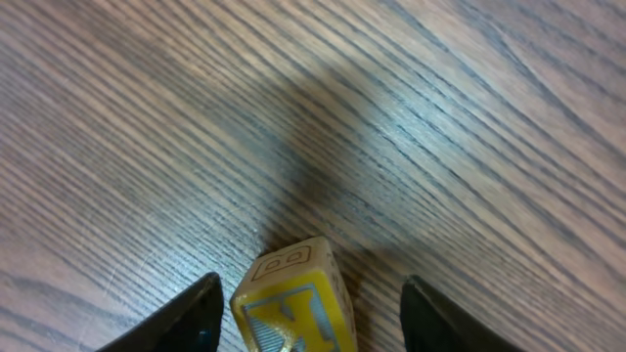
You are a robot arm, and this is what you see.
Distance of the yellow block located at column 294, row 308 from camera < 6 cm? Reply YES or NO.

NO

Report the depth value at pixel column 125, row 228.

Approximately 12.1 cm

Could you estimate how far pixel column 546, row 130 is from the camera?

Approximately 10.7 cm

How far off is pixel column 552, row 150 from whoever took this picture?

Approximately 10.8 cm

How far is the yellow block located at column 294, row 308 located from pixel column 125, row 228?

Approximately 7.6 cm

